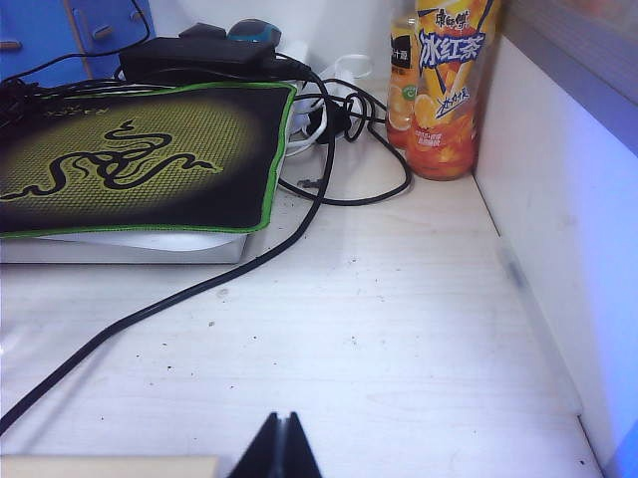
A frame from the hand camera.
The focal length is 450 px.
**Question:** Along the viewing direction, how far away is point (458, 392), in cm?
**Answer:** 25.2 centimetres

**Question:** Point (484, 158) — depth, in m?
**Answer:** 0.412 metres

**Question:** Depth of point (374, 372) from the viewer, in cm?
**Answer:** 26.4 centimetres

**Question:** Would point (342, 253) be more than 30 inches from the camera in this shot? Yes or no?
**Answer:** no

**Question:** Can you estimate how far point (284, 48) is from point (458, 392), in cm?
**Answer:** 52.3 centimetres

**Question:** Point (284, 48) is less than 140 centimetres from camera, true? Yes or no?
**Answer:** yes

